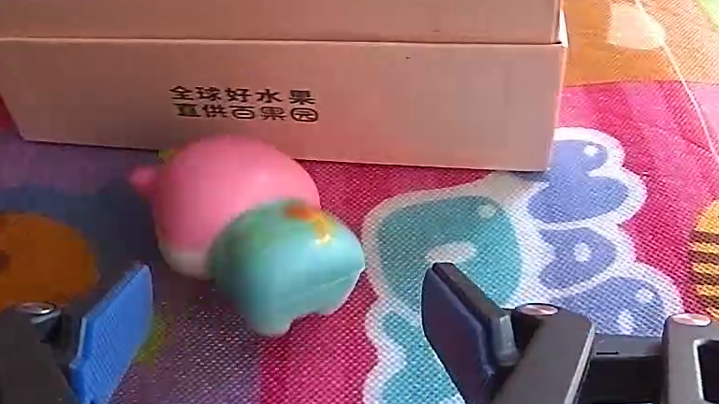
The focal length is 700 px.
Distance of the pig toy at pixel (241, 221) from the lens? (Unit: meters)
approx. 0.179 meters
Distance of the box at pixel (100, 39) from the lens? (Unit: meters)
approx. 0.224 meters
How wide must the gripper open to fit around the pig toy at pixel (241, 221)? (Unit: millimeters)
approx. 43 millimeters
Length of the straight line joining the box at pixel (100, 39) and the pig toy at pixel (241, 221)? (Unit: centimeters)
approx. 8.4 centimeters
